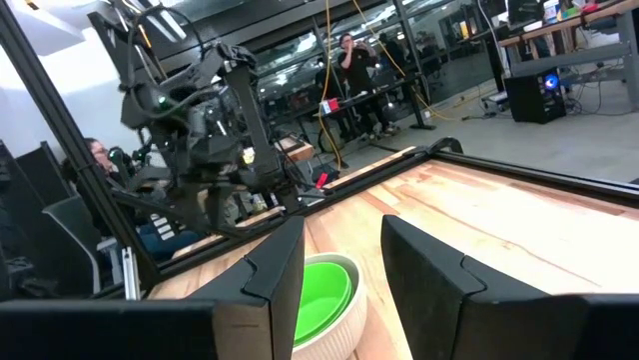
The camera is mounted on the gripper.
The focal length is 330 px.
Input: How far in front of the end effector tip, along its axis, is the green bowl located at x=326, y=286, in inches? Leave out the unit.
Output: 8.3
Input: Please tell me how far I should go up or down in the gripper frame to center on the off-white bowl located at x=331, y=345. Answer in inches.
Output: down by 7.3
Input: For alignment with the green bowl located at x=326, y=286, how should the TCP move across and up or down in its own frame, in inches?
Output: left by 0.1, down by 7.4
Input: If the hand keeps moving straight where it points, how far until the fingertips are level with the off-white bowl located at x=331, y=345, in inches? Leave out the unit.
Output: 4.9
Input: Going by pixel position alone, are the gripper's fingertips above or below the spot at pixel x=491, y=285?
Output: above
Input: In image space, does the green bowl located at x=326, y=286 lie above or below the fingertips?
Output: below
